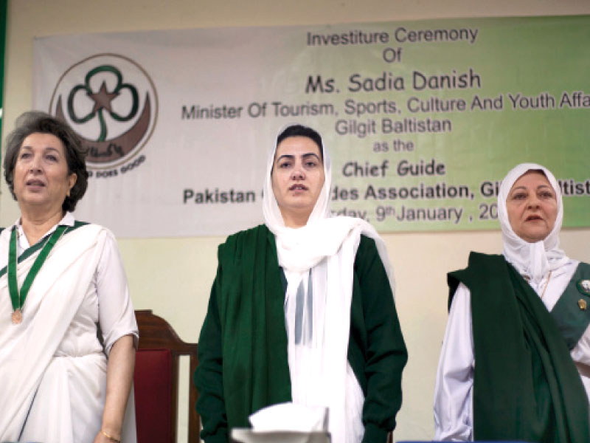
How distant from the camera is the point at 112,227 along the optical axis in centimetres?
386

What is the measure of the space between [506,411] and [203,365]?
940 mm

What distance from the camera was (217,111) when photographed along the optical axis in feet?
12.8

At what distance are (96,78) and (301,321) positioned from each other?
2206mm

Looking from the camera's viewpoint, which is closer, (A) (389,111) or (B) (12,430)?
(B) (12,430)

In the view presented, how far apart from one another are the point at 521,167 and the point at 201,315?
70.2 inches

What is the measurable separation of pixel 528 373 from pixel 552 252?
48 cm

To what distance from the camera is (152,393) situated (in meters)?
2.98

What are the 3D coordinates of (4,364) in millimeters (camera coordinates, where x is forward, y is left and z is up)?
(2260, 859, -421)

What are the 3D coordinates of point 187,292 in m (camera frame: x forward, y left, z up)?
(3.83, 0.54, -0.36)

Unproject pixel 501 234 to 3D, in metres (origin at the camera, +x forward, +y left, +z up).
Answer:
(3.69, -0.99, -0.06)

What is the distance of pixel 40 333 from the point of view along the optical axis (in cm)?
228

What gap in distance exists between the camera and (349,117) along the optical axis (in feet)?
12.5

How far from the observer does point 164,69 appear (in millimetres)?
3943

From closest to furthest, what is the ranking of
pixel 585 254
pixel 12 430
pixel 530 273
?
pixel 12 430 < pixel 530 273 < pixel 585 254

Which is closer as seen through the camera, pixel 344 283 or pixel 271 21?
pixel 344 283

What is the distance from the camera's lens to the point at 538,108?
371 cm

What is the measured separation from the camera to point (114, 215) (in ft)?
12.7

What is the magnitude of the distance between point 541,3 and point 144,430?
2.76 metres

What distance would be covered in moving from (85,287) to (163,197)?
151cm

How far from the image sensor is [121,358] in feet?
7.80

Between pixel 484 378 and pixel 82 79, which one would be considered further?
pixel 82 79

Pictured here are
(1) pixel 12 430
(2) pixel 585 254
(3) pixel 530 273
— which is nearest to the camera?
(1) pixel 12 430
